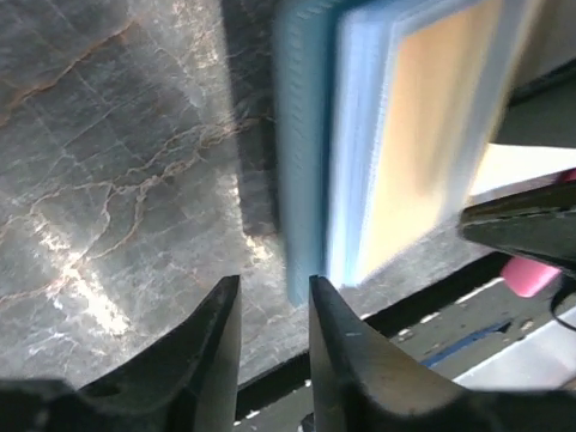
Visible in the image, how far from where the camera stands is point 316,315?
4.81 inches

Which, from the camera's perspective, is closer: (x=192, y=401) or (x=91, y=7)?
(x=192, y=401)

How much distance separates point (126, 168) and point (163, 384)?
2.74 inches

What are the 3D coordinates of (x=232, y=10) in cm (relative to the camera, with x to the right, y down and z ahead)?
(-1.2, -4.6, 11.6)

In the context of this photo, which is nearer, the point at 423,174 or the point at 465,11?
the point at 465,11

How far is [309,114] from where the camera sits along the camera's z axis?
122 millimetres

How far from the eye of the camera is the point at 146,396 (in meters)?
0.068

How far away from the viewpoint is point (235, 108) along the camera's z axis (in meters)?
0.133

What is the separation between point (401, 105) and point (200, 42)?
50 millimetres

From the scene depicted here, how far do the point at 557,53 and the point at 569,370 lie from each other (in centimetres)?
49.7

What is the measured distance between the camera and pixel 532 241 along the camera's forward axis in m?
0.146

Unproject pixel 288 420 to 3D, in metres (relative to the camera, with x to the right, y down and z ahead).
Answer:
(0.000, 0.114, 0.287)

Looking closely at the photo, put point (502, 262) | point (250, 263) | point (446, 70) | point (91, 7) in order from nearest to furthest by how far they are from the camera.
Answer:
point (91, 7) < point (446, 70) < point (250, 263) < point (502, 262)

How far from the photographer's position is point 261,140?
0.145 m

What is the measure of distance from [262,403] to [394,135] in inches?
6.98

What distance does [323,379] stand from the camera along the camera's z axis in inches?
4.34

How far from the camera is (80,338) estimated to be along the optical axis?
0.163m

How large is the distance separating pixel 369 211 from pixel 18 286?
9.9 cm

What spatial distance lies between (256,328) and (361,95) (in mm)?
121

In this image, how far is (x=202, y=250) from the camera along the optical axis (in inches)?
6.42

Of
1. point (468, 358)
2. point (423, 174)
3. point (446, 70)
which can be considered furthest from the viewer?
point (468, 358)

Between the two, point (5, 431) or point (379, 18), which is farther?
point (379, 18)

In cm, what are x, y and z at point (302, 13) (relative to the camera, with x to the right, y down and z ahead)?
(0.3, -4.3, 11.2)
